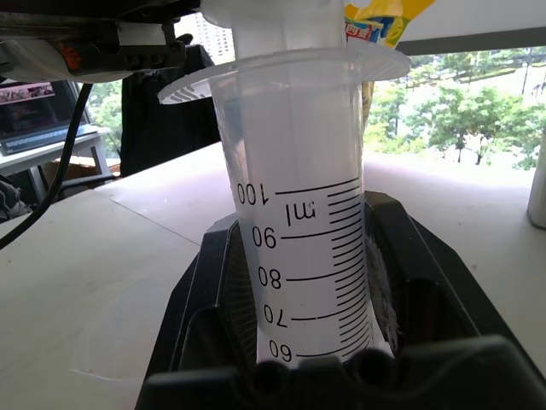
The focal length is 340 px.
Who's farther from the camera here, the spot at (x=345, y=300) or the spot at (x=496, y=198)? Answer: The spot at (x=496, y=198).
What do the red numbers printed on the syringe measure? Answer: The numbers on the syringe are black, not red, and they mark millilitres.
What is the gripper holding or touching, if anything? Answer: The gripper is holding a large syringe between its black jaws.
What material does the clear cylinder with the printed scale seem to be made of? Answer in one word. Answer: Plastic
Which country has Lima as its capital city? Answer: Lima is the capital city of Peru.
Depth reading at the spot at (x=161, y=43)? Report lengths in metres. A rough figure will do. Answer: 0.12 m.
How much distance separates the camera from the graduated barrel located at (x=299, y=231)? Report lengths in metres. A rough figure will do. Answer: 0.08 m.
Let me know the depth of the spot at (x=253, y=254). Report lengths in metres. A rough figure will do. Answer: 0.08 m.
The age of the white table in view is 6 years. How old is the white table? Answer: The white table is 6 years old.
